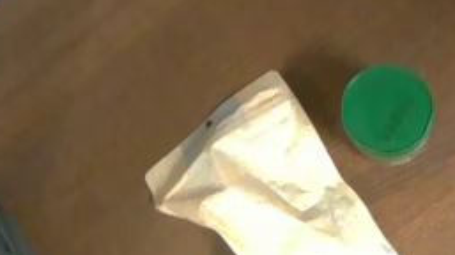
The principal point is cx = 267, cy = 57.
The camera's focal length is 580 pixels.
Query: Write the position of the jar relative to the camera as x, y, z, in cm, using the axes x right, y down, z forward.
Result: (8.7, 3.9, 41.4)
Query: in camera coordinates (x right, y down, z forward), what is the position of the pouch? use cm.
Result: (1.2, 12.7, 44.9)
